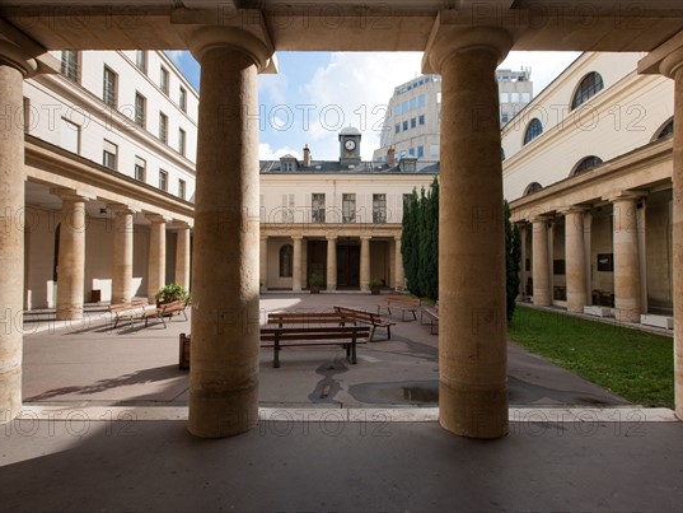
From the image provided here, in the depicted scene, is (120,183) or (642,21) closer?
(642,21)

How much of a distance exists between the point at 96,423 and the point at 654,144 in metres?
18.1

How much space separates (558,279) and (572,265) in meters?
8.98

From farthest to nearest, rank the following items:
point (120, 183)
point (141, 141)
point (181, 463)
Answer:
point (141, 141) → point (120, 183) → point (181, 463)

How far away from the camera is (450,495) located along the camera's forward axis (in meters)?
3.18

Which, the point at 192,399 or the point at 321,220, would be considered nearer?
the point at 192,399

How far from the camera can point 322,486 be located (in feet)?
10.9

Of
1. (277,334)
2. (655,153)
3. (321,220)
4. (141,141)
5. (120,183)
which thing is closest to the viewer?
(277,334)

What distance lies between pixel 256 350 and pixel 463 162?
340cm

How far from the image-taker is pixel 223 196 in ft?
13.8

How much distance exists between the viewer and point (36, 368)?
7742 millimetres

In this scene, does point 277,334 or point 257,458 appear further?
point 277,334

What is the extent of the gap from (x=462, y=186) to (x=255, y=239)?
259cm

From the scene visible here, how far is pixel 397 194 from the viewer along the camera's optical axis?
3577cm

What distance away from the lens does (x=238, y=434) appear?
4264 mm

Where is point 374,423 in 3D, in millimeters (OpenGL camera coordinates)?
(420, -2115, -4608)

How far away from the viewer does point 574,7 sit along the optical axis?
4.25m

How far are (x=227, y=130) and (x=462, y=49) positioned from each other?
2.97 meters

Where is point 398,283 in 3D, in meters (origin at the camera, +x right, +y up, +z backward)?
(5.27, -2.46, -33.46)

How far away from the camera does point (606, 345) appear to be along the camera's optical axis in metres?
10.6

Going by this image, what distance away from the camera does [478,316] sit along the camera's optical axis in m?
4.21

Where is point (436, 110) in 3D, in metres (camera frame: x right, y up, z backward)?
(17.95, 27.52, -68.35)

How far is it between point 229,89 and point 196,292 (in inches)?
95.7
